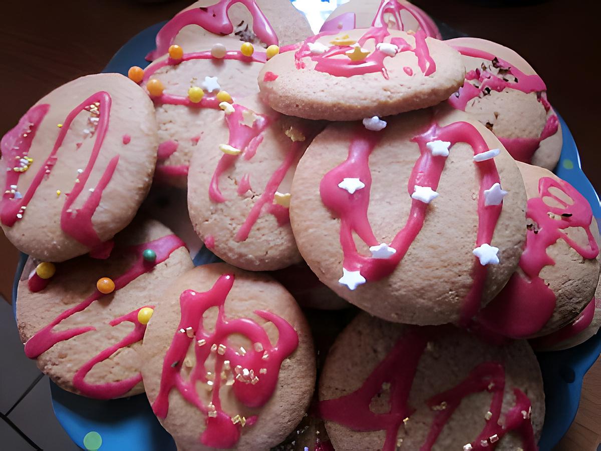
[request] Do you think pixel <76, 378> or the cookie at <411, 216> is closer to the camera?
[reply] The cookie at <411, 216>
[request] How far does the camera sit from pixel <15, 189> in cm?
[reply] 25.1 centimetres
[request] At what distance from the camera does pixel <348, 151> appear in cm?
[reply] 21.5 centimetres
